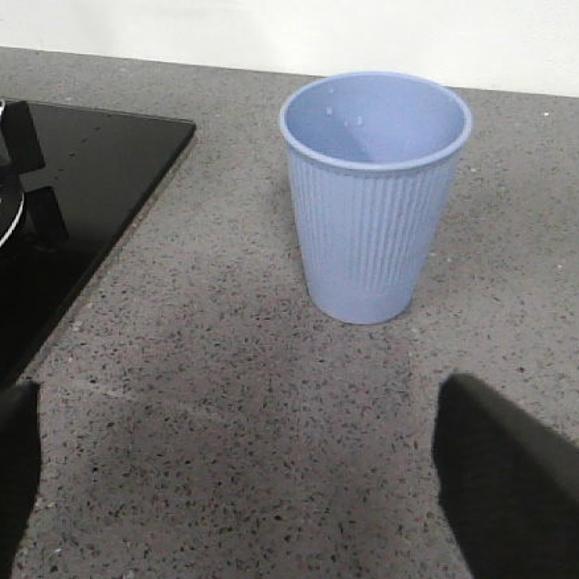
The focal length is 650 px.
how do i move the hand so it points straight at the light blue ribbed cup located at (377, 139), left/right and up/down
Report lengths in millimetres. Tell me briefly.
69 mm right and 10 mm up.

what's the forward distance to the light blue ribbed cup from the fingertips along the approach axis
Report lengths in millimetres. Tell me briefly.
Around 220 mm forward.

